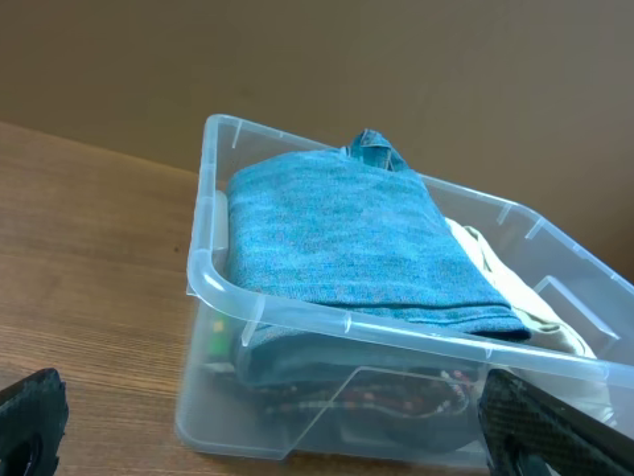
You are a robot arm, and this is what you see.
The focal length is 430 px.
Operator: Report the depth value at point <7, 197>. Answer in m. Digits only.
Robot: 0.391
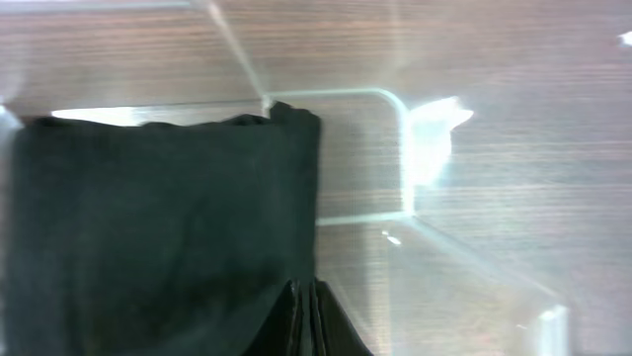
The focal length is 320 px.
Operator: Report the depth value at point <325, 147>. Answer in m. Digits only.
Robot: 0.179
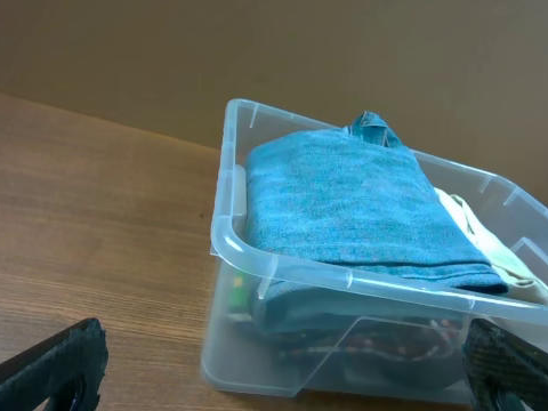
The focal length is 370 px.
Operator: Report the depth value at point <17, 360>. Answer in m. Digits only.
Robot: 0.072
